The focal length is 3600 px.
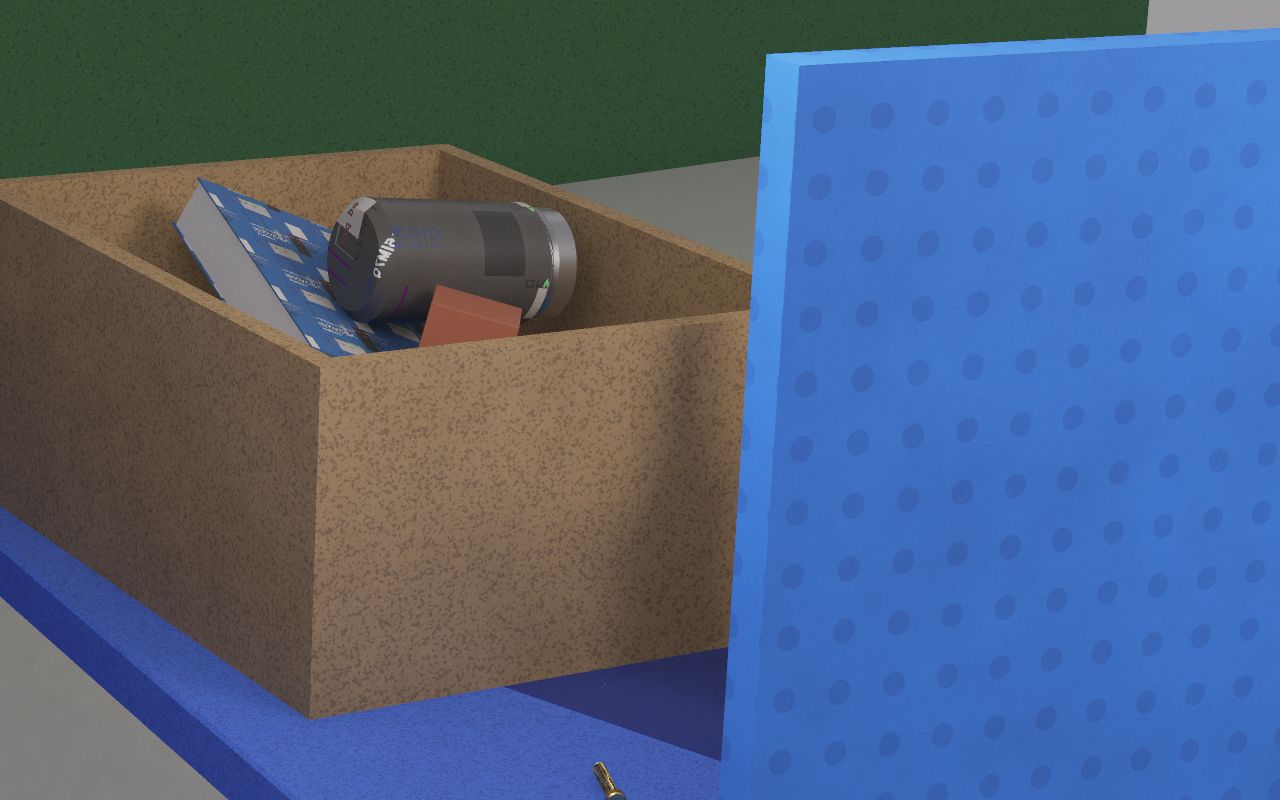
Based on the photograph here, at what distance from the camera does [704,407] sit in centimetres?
175.0

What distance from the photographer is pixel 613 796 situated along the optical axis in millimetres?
1581

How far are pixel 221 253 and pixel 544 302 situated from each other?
0.569 ft

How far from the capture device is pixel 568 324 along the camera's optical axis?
1.989 meters

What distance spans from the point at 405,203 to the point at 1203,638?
67.7 centimetres

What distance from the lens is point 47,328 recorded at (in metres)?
1.873

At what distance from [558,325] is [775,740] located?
80.4 cm

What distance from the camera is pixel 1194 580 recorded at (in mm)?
1290

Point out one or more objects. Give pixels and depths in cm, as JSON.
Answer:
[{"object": "bolt", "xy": [607, 783], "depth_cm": 159.6}]

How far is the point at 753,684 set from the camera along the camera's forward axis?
120.7cm

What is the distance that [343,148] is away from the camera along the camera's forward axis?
597.8 cm

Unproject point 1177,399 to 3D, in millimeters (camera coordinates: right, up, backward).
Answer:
(189, 0, -1263)

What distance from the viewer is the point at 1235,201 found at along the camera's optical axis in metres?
1.252

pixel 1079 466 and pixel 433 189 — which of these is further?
pixel 433 189

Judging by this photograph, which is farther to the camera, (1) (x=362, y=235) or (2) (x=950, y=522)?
(1) (x=362, y=235)

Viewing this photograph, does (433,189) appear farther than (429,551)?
Yes

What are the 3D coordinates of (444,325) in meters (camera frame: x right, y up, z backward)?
(-0.098, 0.037, -1.808)

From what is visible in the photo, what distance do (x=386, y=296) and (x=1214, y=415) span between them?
0.664m
